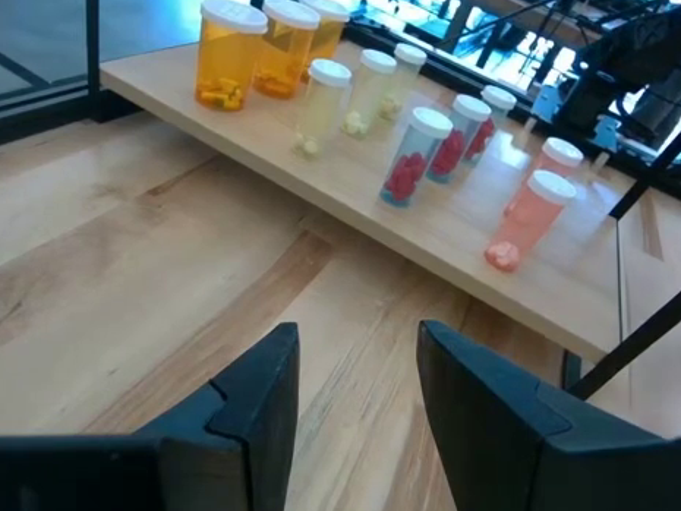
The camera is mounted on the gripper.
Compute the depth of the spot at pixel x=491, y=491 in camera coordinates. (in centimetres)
approx. 7.2 cm
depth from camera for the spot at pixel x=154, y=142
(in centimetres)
approx. 35.1 cm
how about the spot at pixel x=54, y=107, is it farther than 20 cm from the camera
yes
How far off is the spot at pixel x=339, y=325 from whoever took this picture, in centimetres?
approx. 27.6 cm
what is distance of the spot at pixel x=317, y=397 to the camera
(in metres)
approx. 0.235 m
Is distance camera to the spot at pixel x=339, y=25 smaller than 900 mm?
yes
